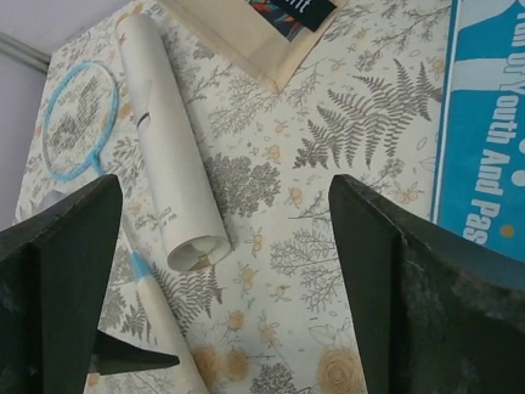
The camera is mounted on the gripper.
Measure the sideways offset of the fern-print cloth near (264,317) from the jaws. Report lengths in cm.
right by 3.7 centimetres
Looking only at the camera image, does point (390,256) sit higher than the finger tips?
no
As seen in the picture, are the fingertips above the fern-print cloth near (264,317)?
yes
